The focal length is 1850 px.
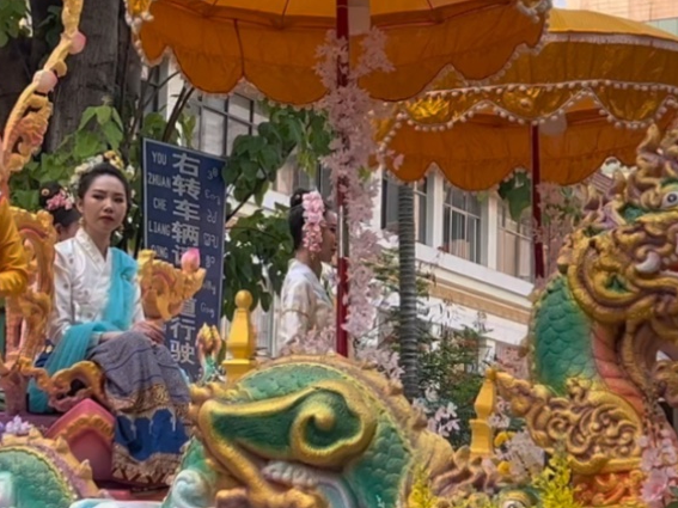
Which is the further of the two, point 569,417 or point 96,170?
point 96,170

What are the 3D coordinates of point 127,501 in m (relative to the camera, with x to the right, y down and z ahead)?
(-0.53, 0.62, 4.68)

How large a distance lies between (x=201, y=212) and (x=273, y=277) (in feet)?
4.30

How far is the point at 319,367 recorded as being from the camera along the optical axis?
4233 mm

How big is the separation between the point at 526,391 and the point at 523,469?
0.17 metres

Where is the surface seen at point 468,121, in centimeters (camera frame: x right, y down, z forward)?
(64, -66, 920)

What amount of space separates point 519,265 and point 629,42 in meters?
18.9

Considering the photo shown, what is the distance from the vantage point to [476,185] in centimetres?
945

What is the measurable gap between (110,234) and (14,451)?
3.06 metres

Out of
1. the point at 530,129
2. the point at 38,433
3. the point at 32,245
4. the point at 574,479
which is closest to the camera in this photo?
the point at 574,479

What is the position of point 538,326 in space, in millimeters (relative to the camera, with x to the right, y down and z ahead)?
(441, 161, 4105)

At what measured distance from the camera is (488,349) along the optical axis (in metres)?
21.9

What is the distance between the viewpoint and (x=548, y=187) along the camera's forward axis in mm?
9603

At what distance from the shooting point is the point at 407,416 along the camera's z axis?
13.8ft

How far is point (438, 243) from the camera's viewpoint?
24.4m

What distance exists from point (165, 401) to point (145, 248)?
2.87 meters

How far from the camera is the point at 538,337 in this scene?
161 inches

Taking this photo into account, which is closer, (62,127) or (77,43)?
(77,43)

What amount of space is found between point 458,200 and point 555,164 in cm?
1597

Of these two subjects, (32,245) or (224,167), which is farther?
(224,167)

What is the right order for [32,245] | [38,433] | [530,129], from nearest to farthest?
[38,433], [32,245], [530,129]

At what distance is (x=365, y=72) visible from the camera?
24.4ft

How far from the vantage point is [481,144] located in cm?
934
